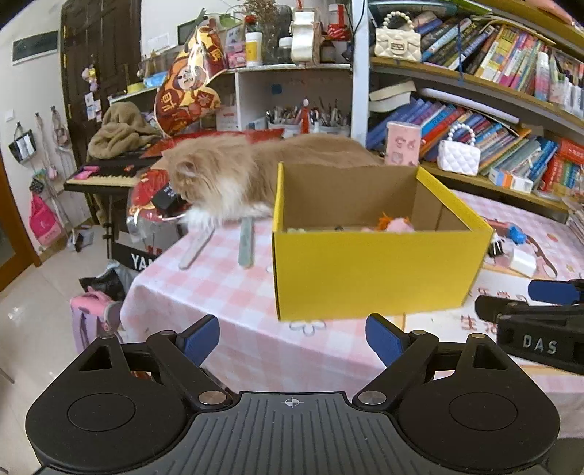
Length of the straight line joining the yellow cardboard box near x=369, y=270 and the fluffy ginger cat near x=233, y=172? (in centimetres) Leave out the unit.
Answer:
30.8
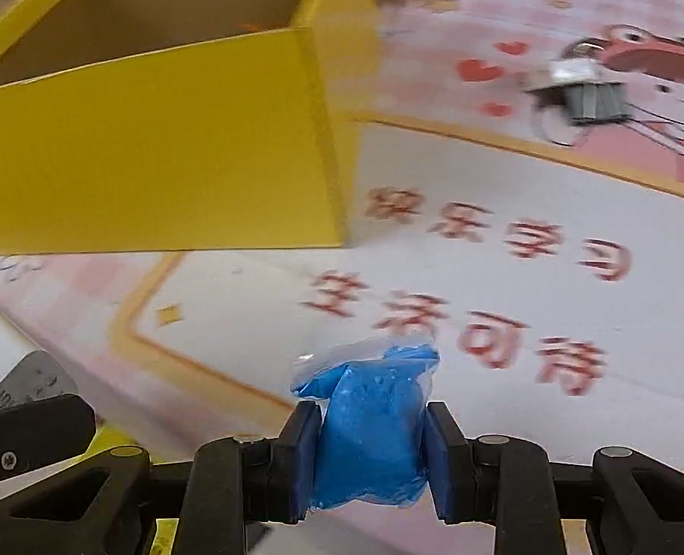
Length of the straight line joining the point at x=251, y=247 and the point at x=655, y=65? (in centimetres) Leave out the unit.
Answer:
33.0
